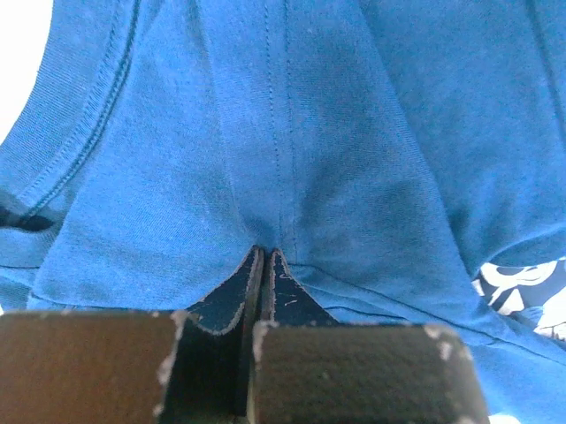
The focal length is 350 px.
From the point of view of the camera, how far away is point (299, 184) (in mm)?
138

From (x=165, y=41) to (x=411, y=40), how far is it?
82 millimetres

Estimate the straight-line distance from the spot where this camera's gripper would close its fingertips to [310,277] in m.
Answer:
0.024

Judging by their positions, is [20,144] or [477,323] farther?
[477,323]

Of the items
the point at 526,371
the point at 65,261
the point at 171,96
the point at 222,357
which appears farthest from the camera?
the point at 526,371

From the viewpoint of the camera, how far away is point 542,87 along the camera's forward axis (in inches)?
4.77

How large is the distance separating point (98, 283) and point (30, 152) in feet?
0.202

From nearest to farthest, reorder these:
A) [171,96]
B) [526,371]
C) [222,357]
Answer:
[222,357] → [171,96] → [526,371]

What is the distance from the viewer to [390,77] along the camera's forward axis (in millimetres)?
122

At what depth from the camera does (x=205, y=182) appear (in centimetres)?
13.7

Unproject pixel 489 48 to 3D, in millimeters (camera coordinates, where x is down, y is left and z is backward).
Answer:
(-57, -71, -116)

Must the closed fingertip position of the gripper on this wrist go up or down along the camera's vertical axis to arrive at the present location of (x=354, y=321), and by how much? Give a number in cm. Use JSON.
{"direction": "down", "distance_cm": 3.5}

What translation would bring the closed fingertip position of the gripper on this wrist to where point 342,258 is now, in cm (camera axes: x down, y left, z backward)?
(0.2, -3.3, -0.2)

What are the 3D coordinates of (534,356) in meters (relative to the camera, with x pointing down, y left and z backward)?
(0.074, -0.132, -0.178)

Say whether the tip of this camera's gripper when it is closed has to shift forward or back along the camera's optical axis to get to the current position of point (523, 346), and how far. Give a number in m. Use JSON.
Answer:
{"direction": "forward", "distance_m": 0.021}

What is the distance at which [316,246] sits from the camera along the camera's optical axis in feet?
0.495

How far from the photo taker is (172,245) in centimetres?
15.1

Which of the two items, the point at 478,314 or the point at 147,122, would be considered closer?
the point at 147,122

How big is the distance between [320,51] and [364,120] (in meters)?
0.028

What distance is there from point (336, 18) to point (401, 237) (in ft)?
0.276

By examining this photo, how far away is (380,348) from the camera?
0.104ft

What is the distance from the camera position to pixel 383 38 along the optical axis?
116mm

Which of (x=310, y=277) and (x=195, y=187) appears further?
(x=310, y=277)

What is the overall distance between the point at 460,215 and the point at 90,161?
0.491ft

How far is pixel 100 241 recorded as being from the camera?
146mm

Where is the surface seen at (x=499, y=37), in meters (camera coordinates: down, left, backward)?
(-0.059, -0.073, -0.115)
